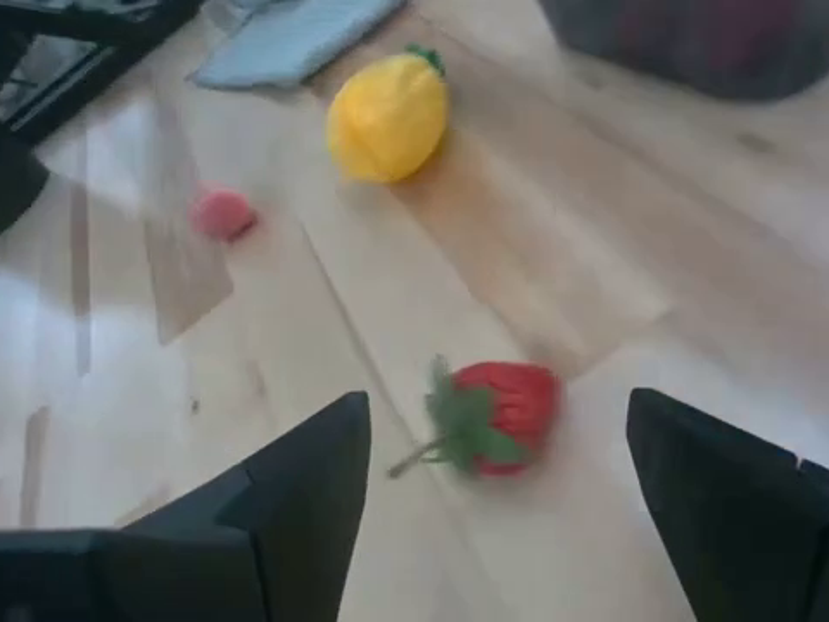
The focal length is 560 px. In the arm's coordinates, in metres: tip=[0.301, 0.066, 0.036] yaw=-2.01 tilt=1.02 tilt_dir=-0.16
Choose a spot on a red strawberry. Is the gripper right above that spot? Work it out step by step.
Red strawberry: at (493, 403)
Going straight down, the gripper lands at: (572, 491)
Gap right in the image ≈ -0.016 m
Gap up in the image ≈ 0.022 m
Image right, in the arm's axes = (cos(yaw), sin(yaw)) = (cos(-2.01), sin(-2.01)) = (-0.425, -0.905)
Image up, in the arm's axes = (-sin(yaw), cos(yaw)) = (0.905, -0.425)
Move = gap right · image right + gap up · image up = -0.016 · (-0.425, -0.905) + 0.022 · (0.905, -0.425) = (0.027, 0.005) m
New position = tip + move = (0.301, 0.066) + (0.027, 0.005) = (0.328, 0.071) m
Distance to move = √(0.027² + 0.005²) = 0.027 m
Lined up (within 0.02 m)? 0.027 ≥ 0.02, so no
